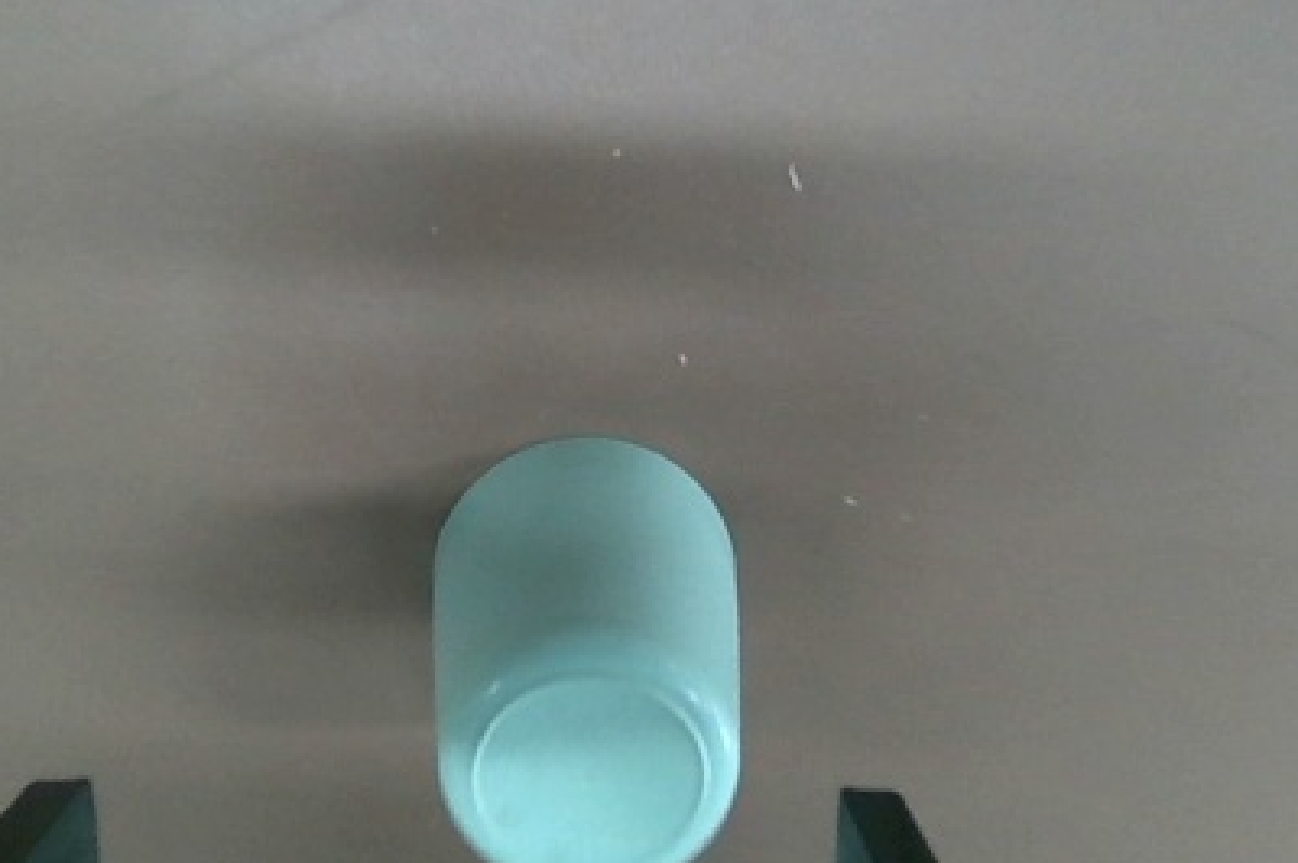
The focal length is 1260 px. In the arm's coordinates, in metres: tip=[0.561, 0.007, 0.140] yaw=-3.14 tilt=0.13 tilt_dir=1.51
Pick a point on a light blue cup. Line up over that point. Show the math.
Light blue cup: at (588, 666)
Spot straight below the gripper: (513, 495)
Gap right in the image: about 0.016 m
Gap up in the image: about -0.011 m
Image right, in the arm's axes = (cos(yaw), sin(yaw)) = (cos(-3.14), sin(-3.14)) = (-1.000, -0.002)
Image up, in the arm's axes = (-sin(yaw), cos(yaw)) = (0.002, -1.000)
Move = gap right * image right + gap up * image up = 0.016 * (-1.000, -0.002) + (-0.011) * (0.002, -1.000) = (-0.016, 0.011) m
Goal = tip + move = (0.561, 0.007) + (-0.016, 0.011) = (0.545, 0.018) m
Distance to move = sqrt((-0.016)^2 + 0.011^2) = 0.019 m
Already lined up (within 0.02 m)? 0.019 < 0.02, so yes
